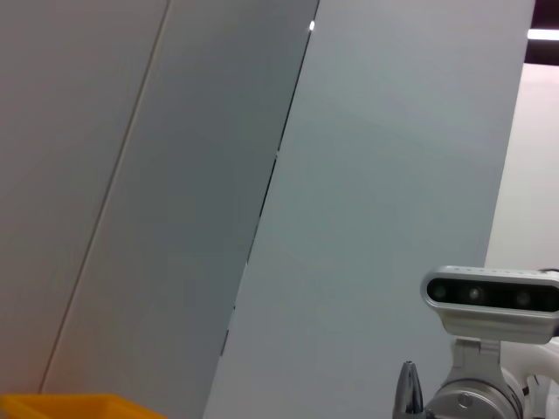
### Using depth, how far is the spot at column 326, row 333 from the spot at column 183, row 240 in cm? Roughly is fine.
32

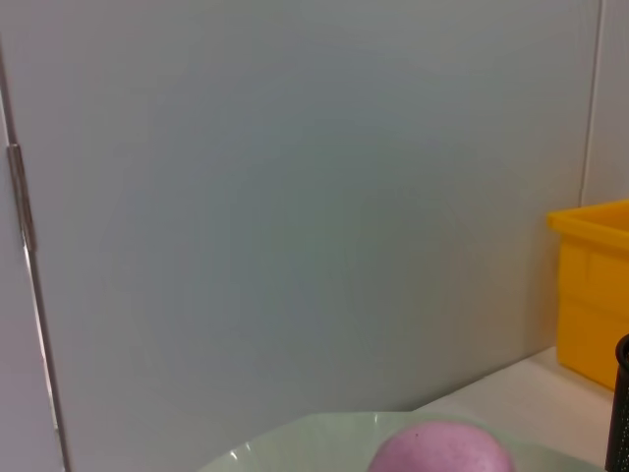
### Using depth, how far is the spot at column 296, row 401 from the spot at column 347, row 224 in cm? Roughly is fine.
11

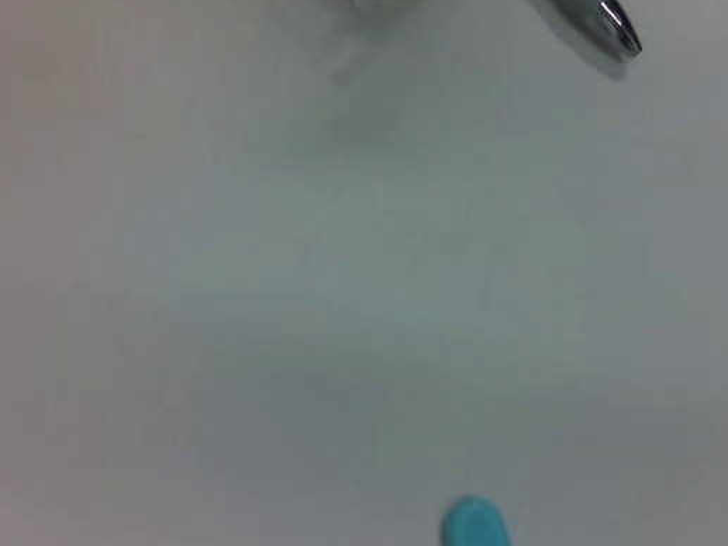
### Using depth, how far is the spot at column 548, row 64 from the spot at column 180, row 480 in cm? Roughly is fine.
14

